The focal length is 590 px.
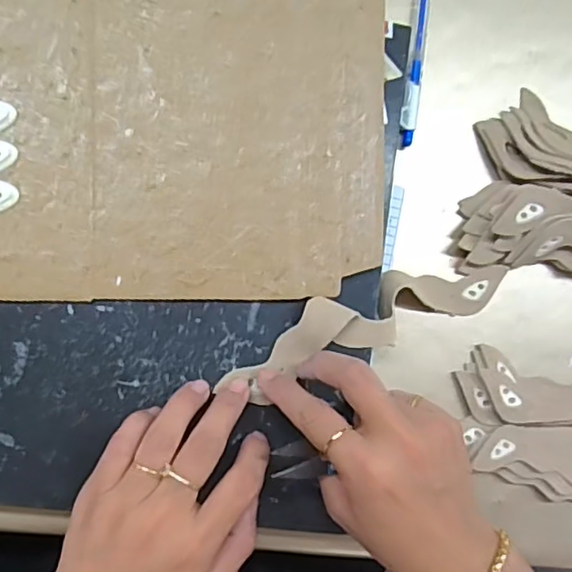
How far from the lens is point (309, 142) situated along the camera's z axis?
13.42 inches

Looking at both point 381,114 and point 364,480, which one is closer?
point 364,480

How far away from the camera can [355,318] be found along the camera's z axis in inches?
13.23

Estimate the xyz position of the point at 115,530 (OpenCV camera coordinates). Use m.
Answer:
(-0.083, 0.119, 0.274)

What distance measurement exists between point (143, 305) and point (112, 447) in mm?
80

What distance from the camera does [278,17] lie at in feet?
1.124

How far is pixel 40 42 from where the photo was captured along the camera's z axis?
320 mm

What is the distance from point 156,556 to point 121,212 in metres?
0.178

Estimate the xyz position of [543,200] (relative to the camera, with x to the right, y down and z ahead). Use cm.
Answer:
(15.6, -5.1, 37.0)

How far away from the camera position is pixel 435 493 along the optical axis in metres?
0.283

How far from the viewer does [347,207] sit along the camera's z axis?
0.341 m

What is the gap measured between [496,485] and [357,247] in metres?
0.184

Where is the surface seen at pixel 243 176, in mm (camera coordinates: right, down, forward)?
(-24, -60, 333)

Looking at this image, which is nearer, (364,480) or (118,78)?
(364,480)

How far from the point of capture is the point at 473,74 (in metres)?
0.399

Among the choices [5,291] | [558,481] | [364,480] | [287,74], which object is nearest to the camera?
[364,480]

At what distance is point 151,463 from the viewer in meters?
0.281

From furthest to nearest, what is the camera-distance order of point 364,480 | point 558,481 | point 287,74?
1. point 558,481
2. point 287,74
3. point 364,480

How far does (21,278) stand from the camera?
0.310m

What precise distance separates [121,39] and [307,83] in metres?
0.104

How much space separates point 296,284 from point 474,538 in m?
0.164

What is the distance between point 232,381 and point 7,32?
22.0 cm

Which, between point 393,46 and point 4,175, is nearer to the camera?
point 4,175
